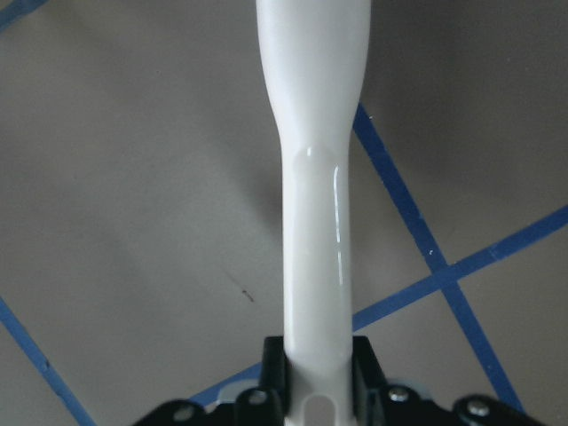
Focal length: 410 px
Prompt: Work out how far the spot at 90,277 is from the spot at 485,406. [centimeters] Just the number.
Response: 21.7

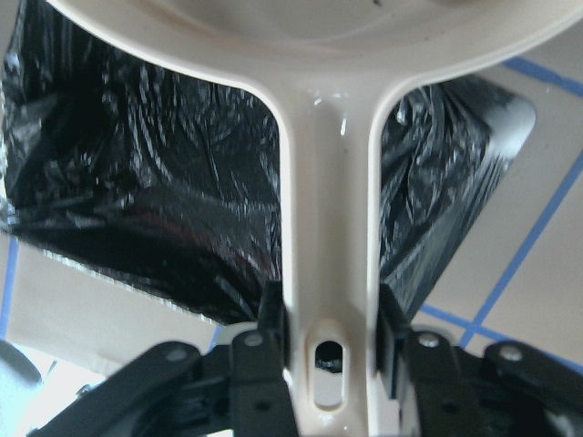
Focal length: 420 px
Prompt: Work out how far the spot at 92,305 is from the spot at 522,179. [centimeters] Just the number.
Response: 44.0

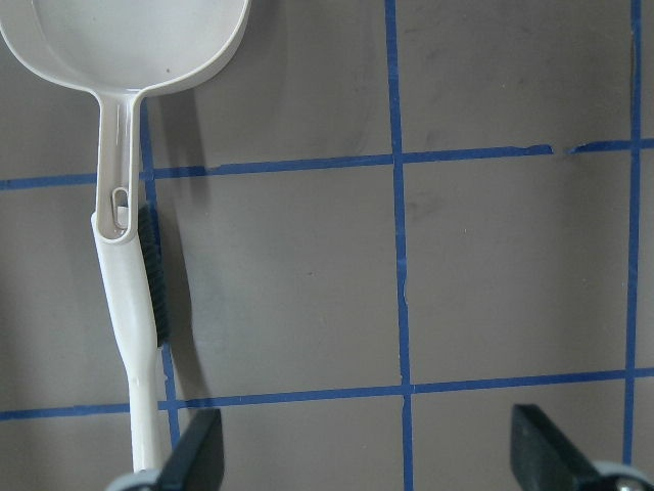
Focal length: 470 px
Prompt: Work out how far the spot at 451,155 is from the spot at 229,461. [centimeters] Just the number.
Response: 39.2

